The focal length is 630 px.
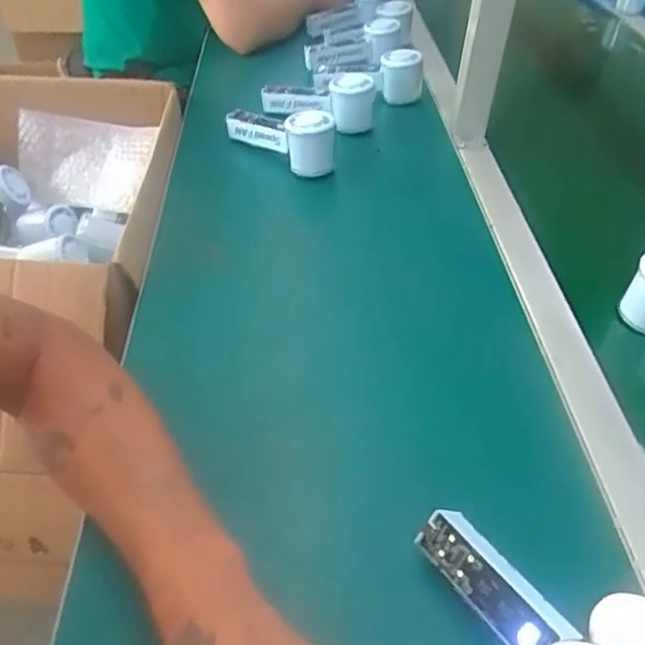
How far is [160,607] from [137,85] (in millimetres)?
674

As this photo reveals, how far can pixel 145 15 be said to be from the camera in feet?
3.387

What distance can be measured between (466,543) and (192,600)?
0.156 meters

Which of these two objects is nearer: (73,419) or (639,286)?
(73,419)

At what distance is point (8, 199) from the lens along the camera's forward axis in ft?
2.611

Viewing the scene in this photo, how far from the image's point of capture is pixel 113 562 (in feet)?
1.275

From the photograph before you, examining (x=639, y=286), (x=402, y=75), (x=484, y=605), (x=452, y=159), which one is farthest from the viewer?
(x=402, y=75)

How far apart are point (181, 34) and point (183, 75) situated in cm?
6.2

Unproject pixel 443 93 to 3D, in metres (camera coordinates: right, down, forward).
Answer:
(0.190, -0.360, 0.986)

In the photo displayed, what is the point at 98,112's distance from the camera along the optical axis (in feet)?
2.721

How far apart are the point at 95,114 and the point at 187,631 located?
2.343ft

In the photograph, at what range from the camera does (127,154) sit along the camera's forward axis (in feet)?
2.591

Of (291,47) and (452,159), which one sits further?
(291,47)

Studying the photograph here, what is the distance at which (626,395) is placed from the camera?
58.7 centimetres

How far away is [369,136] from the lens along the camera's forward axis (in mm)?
820

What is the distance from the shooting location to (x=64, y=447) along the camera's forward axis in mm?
387

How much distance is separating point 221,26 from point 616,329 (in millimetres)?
733

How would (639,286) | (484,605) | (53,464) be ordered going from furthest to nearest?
(639,286)
(53,464)
(484,605)

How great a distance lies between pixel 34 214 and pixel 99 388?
0.492 metres

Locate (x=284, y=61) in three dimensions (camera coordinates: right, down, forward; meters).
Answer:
(-0.056, -0.384, 0.920)

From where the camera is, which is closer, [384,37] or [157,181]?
[157,181]

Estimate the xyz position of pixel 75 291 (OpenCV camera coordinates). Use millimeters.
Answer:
(-219, -28, 554)

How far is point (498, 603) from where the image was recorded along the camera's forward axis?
13.57 inches
